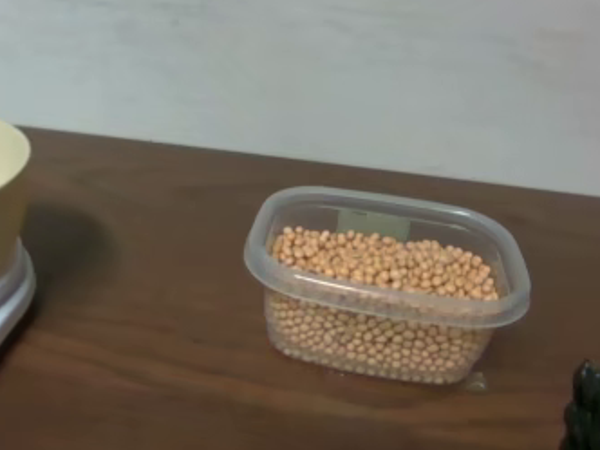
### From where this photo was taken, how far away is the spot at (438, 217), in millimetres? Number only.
393

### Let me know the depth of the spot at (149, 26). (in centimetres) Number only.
57.4

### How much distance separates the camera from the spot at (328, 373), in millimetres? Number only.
352

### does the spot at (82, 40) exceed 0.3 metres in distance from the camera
yes

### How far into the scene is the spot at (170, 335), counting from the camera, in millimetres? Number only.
364

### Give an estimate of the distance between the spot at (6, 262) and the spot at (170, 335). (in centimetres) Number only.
10.8

